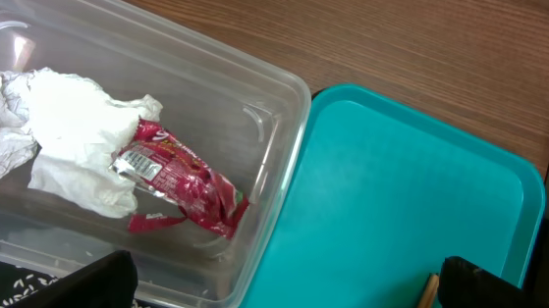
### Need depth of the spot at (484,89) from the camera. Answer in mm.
369 millimeters

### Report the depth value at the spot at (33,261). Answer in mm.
211 millimeters

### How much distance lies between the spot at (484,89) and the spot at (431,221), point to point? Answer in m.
0.171 meters

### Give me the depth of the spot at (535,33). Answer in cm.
38.1 centimeters

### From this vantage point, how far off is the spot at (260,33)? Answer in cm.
34.1 centimeters

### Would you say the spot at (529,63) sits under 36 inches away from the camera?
yes

